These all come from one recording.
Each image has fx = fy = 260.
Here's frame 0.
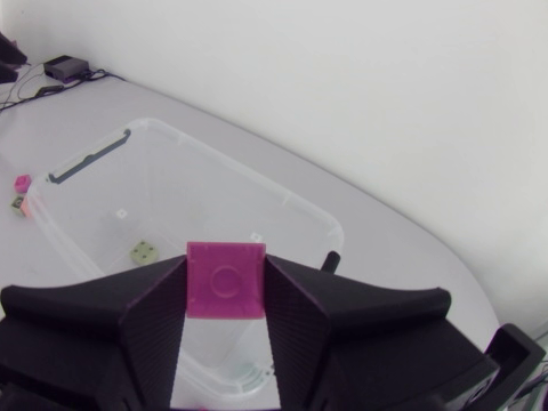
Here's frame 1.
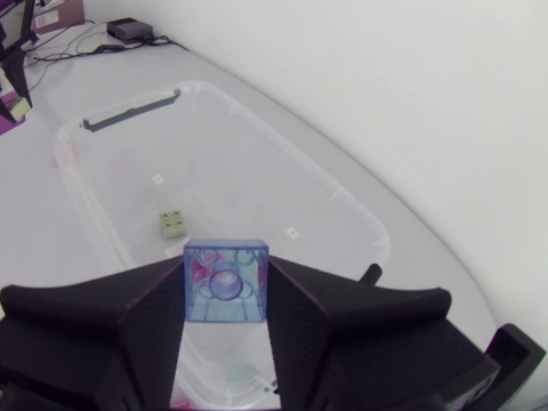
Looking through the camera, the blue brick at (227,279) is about 10 cm away.
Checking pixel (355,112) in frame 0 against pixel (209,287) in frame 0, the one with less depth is pixel (209,287) in frame 0.
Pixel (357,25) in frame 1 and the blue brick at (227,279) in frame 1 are 52 cm apart.
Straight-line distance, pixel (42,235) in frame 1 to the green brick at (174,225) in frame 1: 21 cm.
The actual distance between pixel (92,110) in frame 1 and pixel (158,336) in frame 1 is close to 60 cm.
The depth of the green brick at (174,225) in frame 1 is 32 cm.
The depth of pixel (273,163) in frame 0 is 58 cm.
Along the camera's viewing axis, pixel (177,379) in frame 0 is 25 cm out.
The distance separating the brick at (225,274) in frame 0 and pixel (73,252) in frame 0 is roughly 15 cm.
